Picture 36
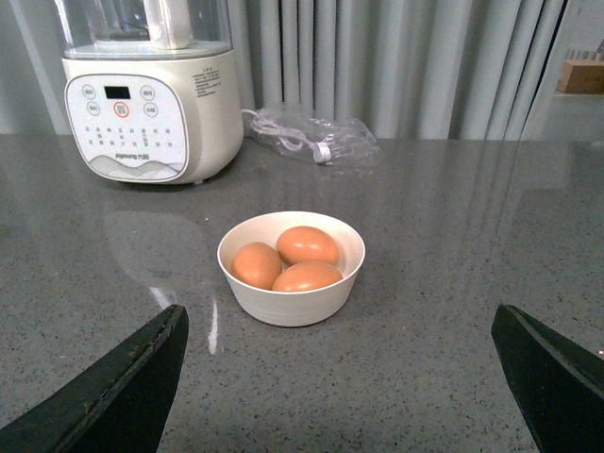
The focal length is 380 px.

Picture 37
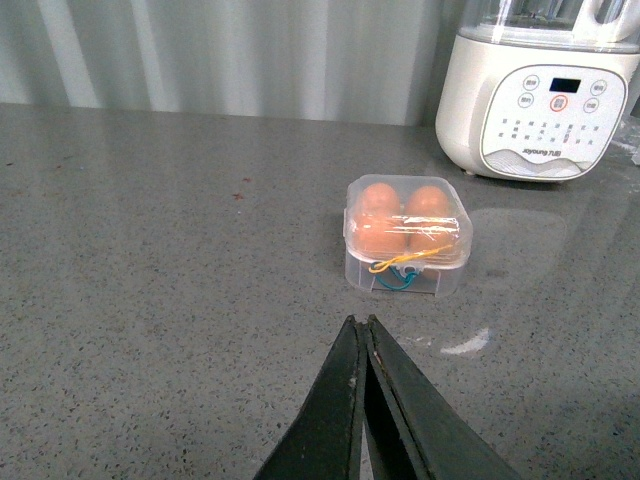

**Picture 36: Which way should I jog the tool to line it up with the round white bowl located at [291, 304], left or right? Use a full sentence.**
For alignment with the round white bowl located at [291, 304], the direction of travel is left.

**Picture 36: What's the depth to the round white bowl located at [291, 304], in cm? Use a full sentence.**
The camera sees the round white bowl located at [291, 304] at a depth of 26.5 centimetres.

